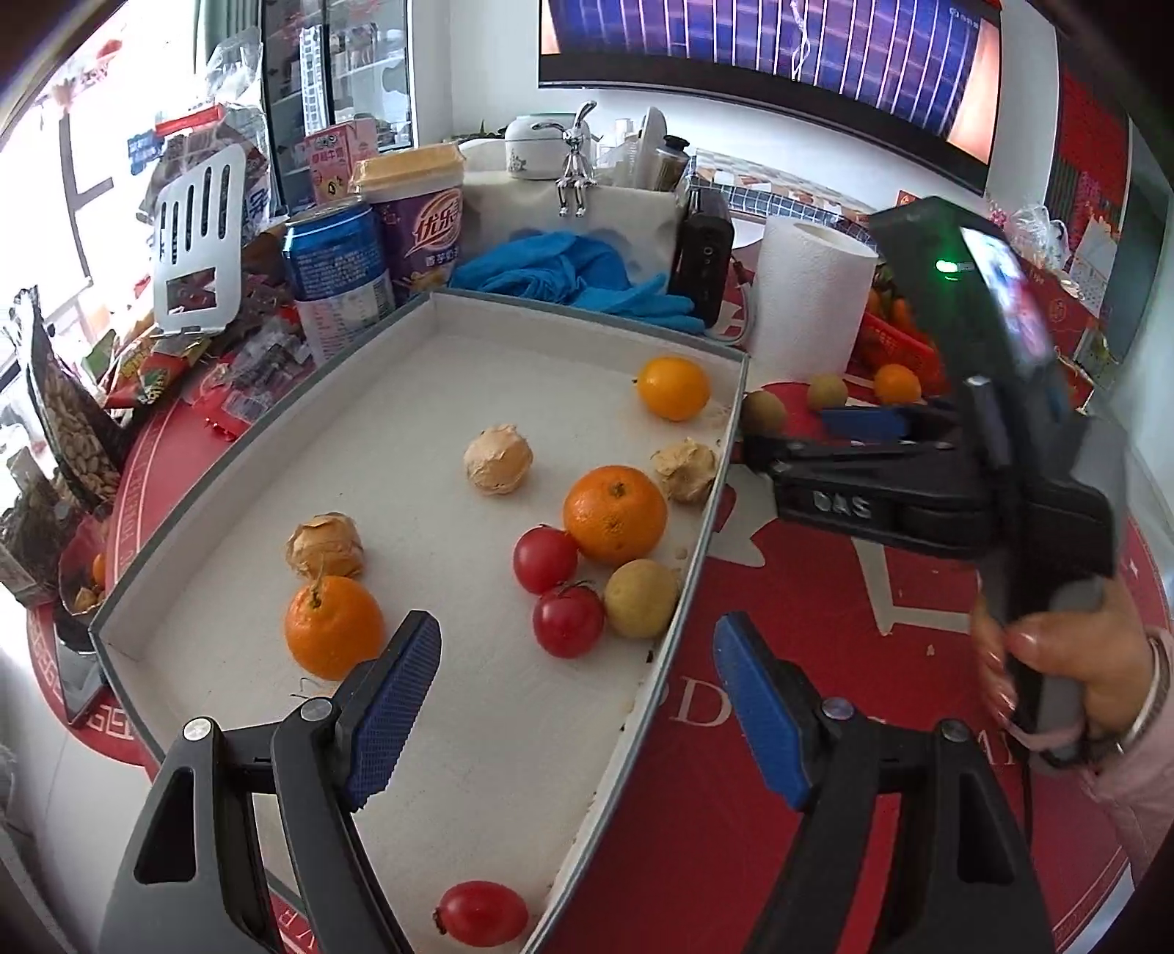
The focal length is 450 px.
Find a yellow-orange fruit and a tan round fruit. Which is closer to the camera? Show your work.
Yellow-orange fruit: at (672, 387), depth: about 21.3 cm
Tan round fruit: at (640, 598), depth: about 14.0 cm
Compare the depths: 14.0 < 21.3
Answer: tan round fruit
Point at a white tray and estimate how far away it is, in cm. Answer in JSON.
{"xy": [455, 396], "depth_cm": 24.1}
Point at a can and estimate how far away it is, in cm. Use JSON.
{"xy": [337, 271], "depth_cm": 20.5}
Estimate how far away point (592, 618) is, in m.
0.139
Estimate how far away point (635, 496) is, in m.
0.157
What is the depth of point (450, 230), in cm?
25.4
